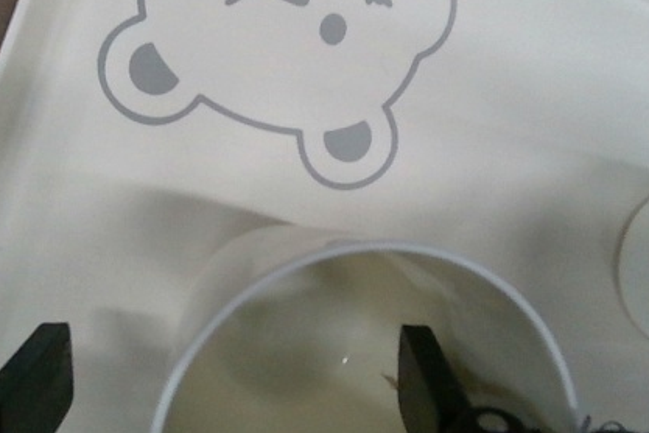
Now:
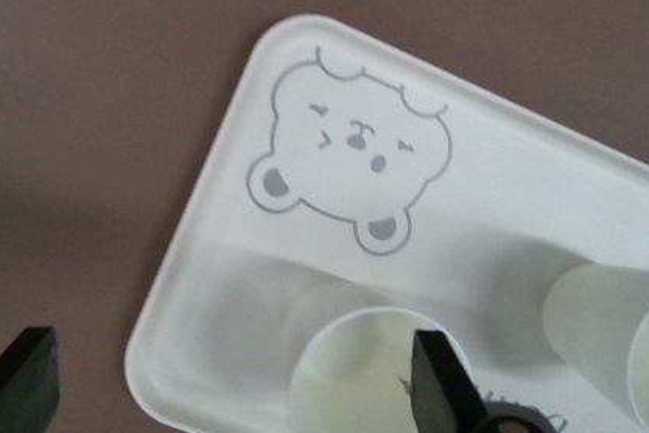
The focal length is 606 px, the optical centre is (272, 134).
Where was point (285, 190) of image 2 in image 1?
[171, 83]
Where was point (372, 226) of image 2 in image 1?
[330, 139]
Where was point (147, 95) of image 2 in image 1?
out of view
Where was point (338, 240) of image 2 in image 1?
[271, 166]
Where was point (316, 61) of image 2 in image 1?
out of view
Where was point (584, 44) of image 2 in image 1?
out of view
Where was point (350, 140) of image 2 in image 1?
out of view
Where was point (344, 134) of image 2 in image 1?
out of view
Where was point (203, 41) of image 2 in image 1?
out of view
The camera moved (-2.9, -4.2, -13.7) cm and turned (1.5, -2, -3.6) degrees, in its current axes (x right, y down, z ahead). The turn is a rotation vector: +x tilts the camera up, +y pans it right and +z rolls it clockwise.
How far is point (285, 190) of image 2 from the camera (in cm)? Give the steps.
Match in image 1: (171, 83)
Lens distortion: small
Corrected for the turn = (171, 83) rotated by (-1.5, 2, 3.6) degrees = (196, 94)
Disparity in y = 94 - 190 = -96 px
Pixels from centre = 94 - 134 = -40 px
Depth = (focal length * move down - pixels from centre * move ahead) / disparity = (606 * (-4.2) - (-40) * (-13.7)) / (-96) = (-2545.2 - 548) / (-96) = -3093.2 / (-96) = 32.2 cm
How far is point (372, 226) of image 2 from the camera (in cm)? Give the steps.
Match in image 1: (330, 139)
Lens distortion: small
Corrected for the turn = (330, 139) rotated by (-1.5, 2, 3.6) degrees = (351, 159)
Disparity in y = 159 - 226 = -67 px
Pixels from centre = 159 - 134 = 25 px
Depth = (focal length * move down - pixels from centre * move ahead) / disparity = (606 * (-4.2) - 25 * (-13.7)) / (-67) = (-2545.2 - (-342.5)) / (-67) = -2202.7 / (-67) = 32.9 cm
